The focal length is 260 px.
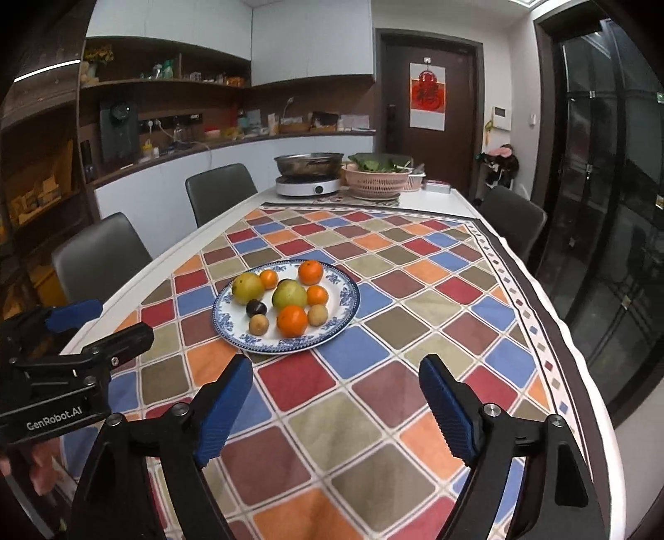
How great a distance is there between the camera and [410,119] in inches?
76.13

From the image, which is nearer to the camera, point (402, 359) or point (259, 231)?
point (402, 359)

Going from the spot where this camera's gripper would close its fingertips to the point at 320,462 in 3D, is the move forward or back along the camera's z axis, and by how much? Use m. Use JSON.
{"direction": "forward", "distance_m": 0.060}

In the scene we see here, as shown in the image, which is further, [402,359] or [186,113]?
[186,113]

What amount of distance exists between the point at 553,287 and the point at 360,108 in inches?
82.74

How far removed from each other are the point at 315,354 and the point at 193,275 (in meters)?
0.323

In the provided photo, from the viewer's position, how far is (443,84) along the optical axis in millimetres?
1656

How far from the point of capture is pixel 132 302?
381 millimetres

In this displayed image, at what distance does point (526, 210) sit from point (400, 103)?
1937mm

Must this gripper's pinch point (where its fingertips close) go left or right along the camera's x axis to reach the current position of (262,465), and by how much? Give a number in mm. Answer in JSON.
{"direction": "left", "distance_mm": 68}

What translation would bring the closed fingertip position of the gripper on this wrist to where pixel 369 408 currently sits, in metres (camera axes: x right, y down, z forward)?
(0.033, 0.087, 0.107)

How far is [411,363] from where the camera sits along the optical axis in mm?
283

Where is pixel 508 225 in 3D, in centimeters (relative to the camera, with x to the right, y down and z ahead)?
(53.7, -19.1, 65.2)

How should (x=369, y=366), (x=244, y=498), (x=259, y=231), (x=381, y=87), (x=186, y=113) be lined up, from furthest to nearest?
(x=381, y=87), (x=186, y=113), (x=259, y=231), (x=369, y=366), (x=244, y=498)

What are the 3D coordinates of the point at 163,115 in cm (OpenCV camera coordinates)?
(-115.5, -114.9, 113.3)

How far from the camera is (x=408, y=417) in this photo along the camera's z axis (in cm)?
22.4

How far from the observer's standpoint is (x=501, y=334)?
0.311 metres

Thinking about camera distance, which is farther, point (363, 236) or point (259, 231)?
point (259, 231)

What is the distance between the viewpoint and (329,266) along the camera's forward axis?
17.38 inches

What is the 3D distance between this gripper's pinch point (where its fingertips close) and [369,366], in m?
0.166

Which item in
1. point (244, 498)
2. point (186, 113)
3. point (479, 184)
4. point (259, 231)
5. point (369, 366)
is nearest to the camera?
point (244, 498)

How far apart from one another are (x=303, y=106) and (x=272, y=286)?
2.177m

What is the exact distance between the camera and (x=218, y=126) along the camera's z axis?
1727mm

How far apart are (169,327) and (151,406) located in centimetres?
14.1

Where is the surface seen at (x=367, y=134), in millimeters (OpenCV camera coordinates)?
(245, -1196, 1752)

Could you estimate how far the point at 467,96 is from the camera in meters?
1.663

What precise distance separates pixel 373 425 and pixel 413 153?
2.446 metres
